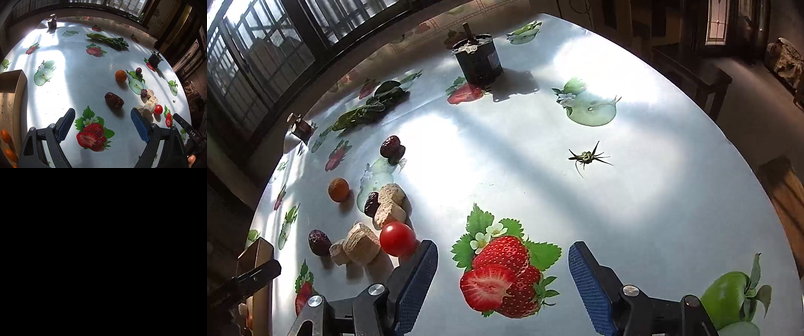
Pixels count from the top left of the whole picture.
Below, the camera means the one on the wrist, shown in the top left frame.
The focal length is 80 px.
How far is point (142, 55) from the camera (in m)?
0.352
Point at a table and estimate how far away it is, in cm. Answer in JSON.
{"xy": [80, 77], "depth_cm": 18.8}
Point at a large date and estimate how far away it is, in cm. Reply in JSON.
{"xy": [114, 100], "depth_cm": 15.6}
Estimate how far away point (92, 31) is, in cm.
36.1
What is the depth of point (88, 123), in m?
0.141
